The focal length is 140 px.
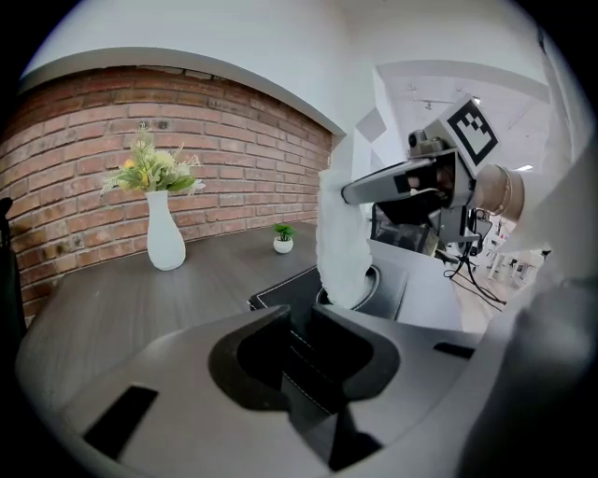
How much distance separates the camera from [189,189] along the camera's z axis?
0.326 m

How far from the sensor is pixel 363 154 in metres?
1.013

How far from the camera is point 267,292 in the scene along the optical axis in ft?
0.472

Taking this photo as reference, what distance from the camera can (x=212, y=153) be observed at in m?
0.456

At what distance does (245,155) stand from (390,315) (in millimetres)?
719

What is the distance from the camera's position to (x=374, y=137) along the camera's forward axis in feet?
3.378

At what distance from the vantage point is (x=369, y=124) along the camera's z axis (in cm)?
84.9

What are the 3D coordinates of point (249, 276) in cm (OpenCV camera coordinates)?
(-12.0, 8.9, 31.8)

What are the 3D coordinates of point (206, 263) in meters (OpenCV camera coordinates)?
(-0.257, 0.069, 0.349)

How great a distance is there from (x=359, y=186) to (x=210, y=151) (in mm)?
591

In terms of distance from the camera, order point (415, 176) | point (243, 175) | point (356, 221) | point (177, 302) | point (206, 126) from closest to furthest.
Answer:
point (415, 176)
point (356, 221)
point (177, 302)
point (206, 126)
point (243, 175)

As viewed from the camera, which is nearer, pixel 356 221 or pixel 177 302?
pixel 356 221

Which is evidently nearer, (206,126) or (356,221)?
(356,221)

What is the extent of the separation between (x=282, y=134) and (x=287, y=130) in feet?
0.155

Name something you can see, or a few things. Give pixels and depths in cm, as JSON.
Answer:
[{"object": "tissue box", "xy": [286, 290], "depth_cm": 14.9}]

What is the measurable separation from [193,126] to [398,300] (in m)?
0.741

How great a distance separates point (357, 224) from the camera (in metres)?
0.173

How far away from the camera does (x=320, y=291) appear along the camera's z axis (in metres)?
0.150
